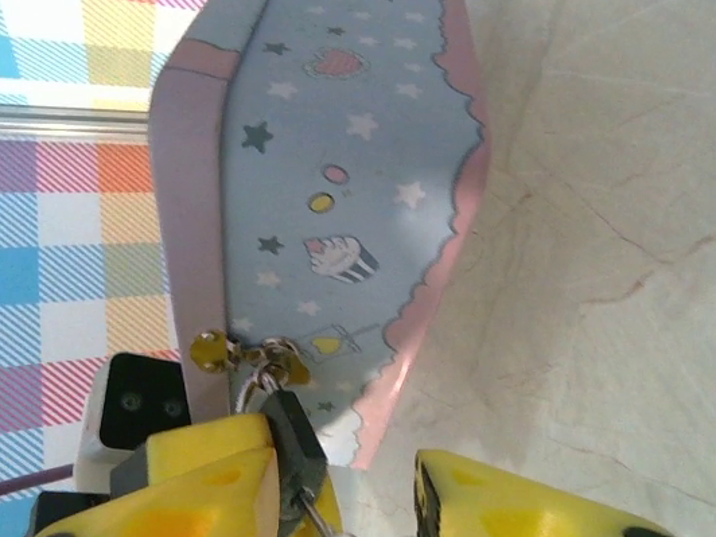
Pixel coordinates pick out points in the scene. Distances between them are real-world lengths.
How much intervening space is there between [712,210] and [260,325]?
0.126 metres

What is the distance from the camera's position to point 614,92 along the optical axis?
164 millimetres

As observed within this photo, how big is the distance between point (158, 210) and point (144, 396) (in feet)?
0.393

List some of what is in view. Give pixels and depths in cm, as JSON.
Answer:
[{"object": "pastel tin", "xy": [343, 154], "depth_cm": 11.7}, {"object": "small dark padlock", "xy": [294, 452], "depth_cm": 13.5}]

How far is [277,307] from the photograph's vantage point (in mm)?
149

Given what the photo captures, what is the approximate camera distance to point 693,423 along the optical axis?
14.6cm

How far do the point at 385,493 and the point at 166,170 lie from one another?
10.32 inches

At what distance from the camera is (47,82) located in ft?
2.463

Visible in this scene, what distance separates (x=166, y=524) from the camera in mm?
70

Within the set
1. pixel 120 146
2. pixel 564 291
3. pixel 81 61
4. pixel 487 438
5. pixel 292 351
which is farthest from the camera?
pixel 120 146

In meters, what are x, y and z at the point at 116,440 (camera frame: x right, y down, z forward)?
(-0.095, 0.068, 0.201)

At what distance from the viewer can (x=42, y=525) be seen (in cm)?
16.4

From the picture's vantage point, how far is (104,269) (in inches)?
31.07

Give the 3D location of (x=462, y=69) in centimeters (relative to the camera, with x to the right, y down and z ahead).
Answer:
(2.6, -5.0, 13.4)

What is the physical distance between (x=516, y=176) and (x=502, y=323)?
58 millimetres

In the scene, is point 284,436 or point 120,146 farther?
point 120,146

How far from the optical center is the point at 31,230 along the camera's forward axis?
2.509 ft

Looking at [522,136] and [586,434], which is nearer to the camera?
[586,434]
